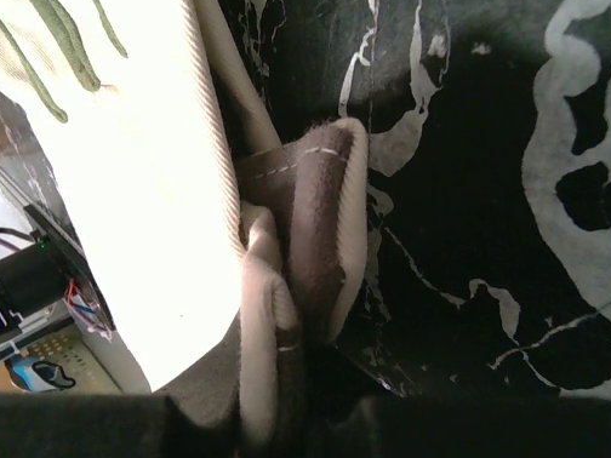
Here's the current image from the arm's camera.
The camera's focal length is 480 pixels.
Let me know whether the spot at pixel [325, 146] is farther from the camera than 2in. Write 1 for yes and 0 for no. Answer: 1
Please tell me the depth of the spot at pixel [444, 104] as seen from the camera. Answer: ~3.1in
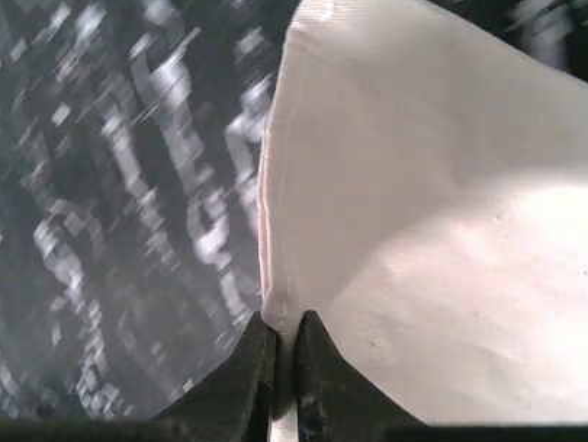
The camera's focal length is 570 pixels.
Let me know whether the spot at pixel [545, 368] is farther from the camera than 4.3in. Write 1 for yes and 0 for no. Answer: 1
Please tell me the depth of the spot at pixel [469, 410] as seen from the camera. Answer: ~7.3in
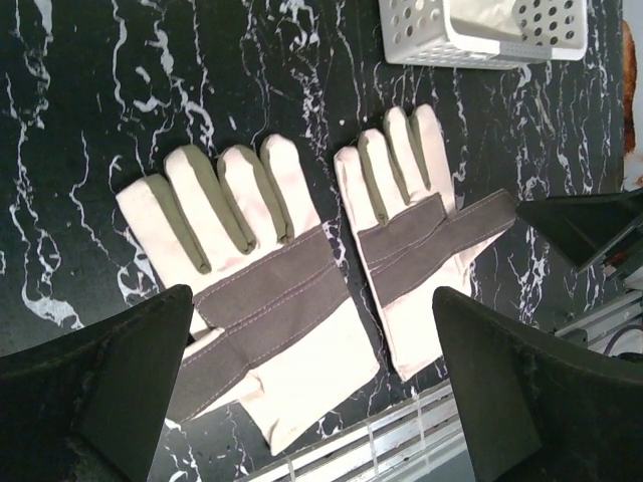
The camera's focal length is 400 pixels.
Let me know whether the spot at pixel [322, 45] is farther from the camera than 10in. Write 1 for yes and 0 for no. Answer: 1
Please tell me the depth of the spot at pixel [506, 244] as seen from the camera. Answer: ~19.2in
